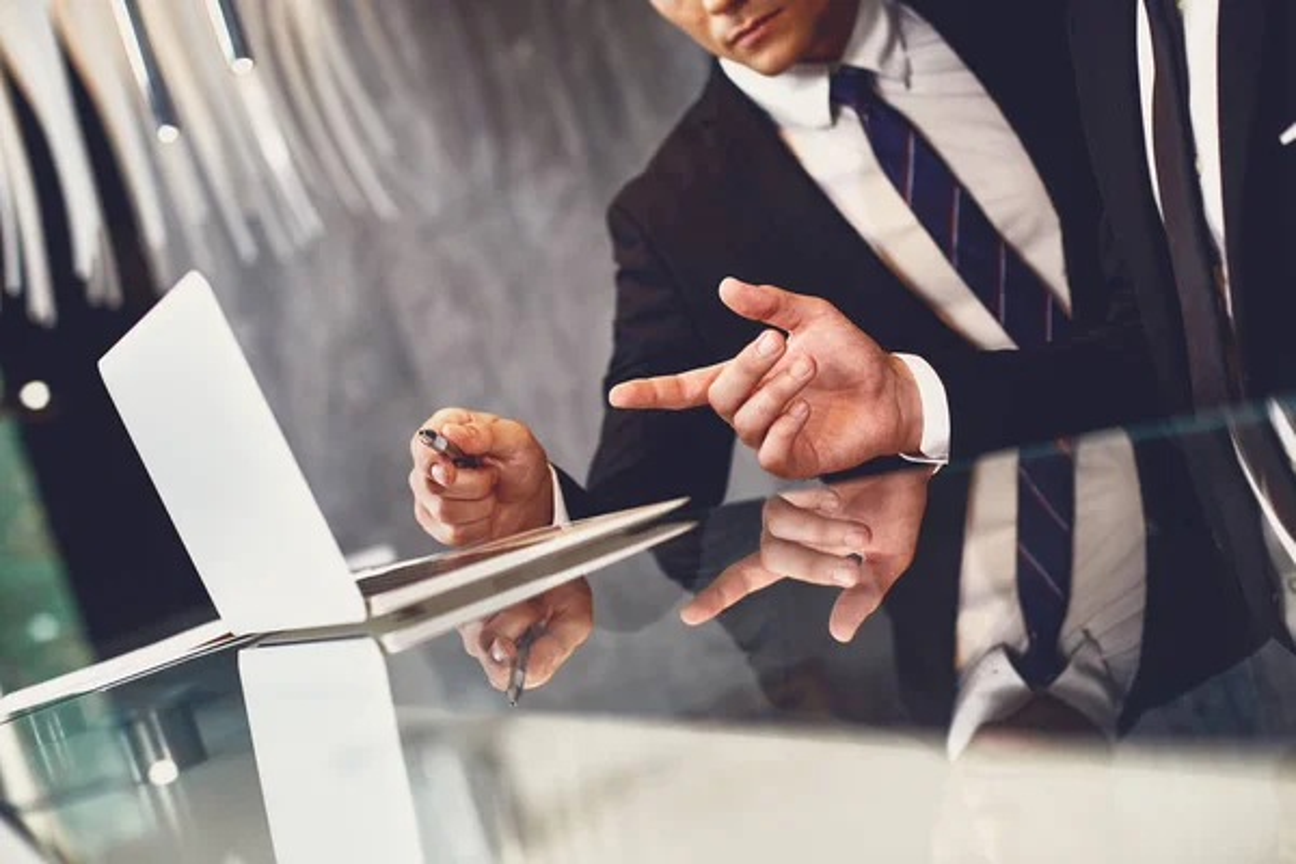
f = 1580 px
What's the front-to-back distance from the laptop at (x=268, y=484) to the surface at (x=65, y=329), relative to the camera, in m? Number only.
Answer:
0.54
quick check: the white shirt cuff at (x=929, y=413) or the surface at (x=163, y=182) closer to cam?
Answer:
white shirt cuff at (x=929, y=413)
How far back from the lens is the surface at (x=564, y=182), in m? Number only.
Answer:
1.24
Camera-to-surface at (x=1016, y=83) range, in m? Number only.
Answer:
1.19
